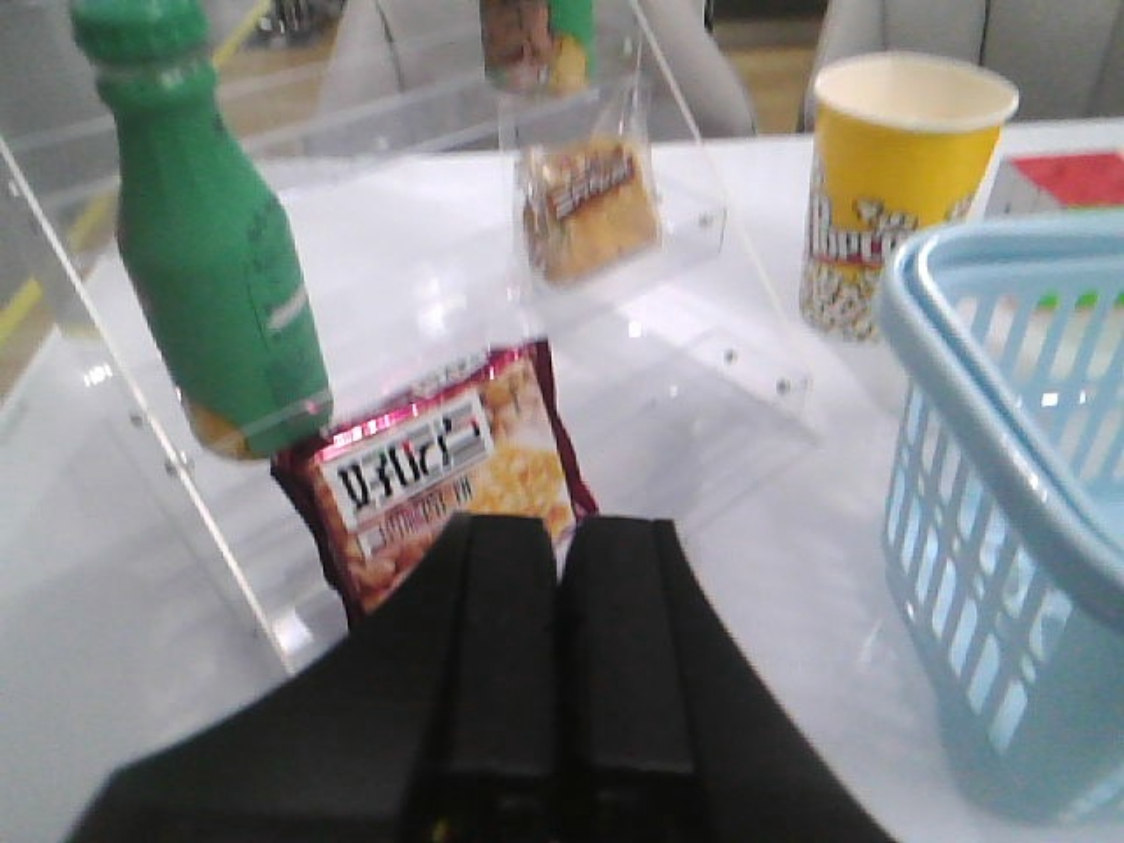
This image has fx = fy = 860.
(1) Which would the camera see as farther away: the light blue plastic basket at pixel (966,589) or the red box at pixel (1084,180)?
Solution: The red box
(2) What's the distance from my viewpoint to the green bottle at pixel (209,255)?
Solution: 33.0 cm
